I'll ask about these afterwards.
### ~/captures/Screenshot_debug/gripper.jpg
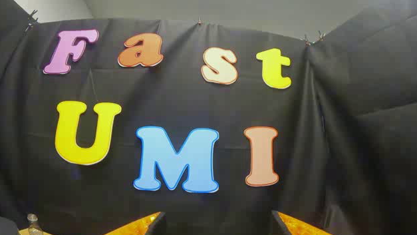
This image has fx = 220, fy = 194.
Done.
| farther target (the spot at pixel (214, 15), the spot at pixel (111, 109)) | spot at pixel (214, 15) |
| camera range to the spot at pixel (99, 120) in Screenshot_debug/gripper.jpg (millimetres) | 869 |
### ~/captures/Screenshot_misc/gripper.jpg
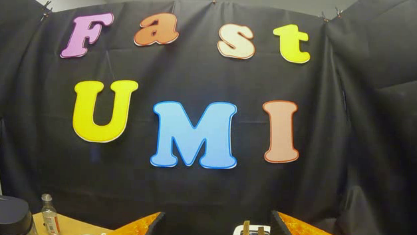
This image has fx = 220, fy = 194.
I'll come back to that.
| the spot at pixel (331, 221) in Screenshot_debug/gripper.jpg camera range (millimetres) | 749 |
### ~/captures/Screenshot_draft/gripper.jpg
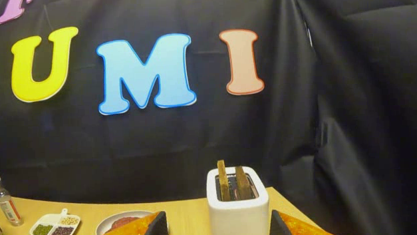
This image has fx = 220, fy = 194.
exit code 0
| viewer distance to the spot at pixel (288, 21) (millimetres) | 875 |
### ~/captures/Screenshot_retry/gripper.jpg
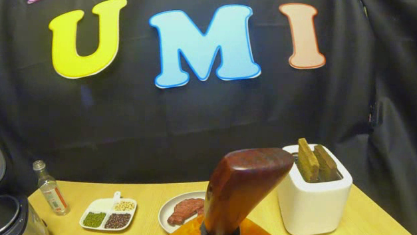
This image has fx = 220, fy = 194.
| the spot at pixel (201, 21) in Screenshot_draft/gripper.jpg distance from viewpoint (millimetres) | 808 |
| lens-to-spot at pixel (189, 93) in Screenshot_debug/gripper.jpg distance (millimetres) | 1017 |
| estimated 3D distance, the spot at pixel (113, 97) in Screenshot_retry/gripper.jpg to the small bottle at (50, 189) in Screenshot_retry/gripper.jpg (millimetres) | 408 |
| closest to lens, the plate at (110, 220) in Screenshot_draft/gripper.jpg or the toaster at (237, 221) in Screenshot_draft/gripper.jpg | toaster |
